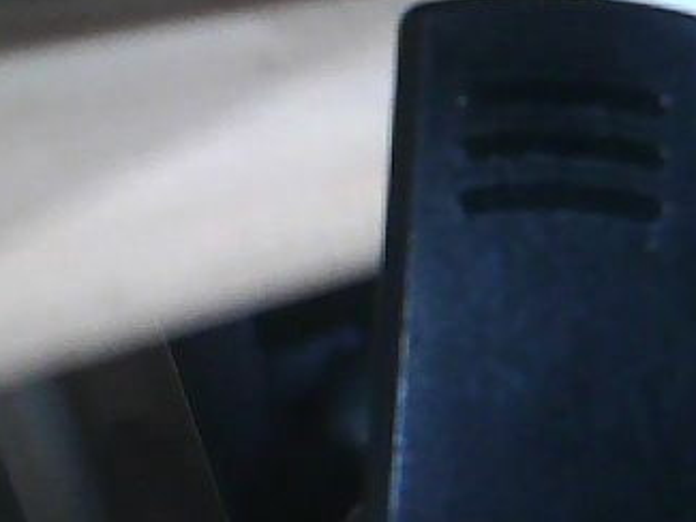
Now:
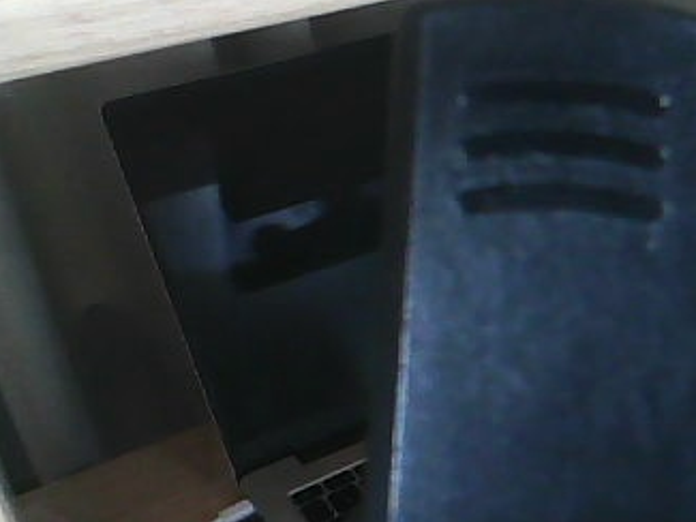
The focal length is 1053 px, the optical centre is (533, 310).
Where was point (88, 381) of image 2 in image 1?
[116, 506]
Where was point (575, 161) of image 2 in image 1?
moved
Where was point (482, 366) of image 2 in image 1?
moved
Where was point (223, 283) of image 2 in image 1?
[256, 422]
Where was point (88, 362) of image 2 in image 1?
[116, 487]
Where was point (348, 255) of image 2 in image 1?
hidden
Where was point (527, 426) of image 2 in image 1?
moved
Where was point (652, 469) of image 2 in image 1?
moved
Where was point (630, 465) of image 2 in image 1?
moved
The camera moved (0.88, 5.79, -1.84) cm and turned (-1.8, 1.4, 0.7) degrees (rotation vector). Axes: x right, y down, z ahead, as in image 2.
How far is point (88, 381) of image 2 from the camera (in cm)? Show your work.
Same point in image 1: (116, 506)
Lens distortion: small
Without the rotation = (116, 506) rotated by (1.8, -1.4, -0.7) degrees = (91, 479)
Disparity in y = 479 - 381 = 98 px
Pixels from centre = 479 - 310 = 169 px
Depth = (focal length × move down - pixels from centre × move ahead) / disparity = (1053 × 5.79 - 169 × (-1.84)) / 98 = (6096.87 - (-310.96)) / 98 = 6407.83 / 98 = 65.4 cm
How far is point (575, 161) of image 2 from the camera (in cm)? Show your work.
Same point in image 1: it moved, so can't triangulate
Depth by eye ≈ 8.9 cm
